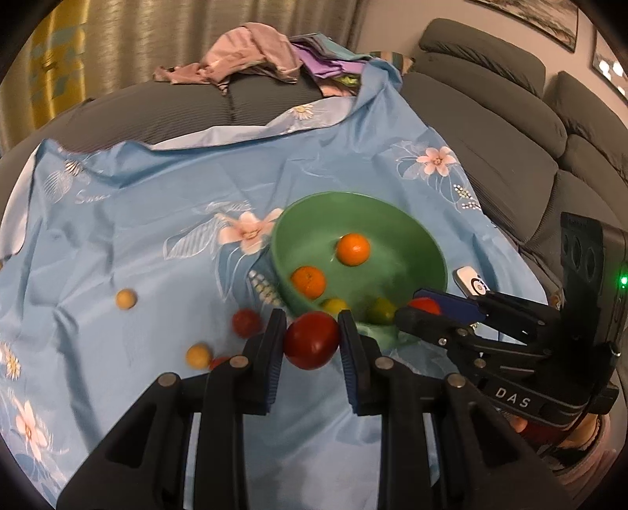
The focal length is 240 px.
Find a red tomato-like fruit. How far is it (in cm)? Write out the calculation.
Location: (312, 340)
Edge pixels: (292, 364), (331, 316)
Size in the image = √((331 - 292)² + (364 - 316)²) = 62 px
Actual size ≈ 2.8 cm
Distance = focal length × actual size / size in the image = 240 × 2.8 / 62 = 10.8 cm
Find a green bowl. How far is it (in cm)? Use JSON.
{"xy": [432, 251], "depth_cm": 27.9}
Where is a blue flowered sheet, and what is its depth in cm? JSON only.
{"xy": [157, 220], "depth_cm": 32.7}
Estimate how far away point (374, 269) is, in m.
0.331
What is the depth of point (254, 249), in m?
0.280
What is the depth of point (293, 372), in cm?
20.9
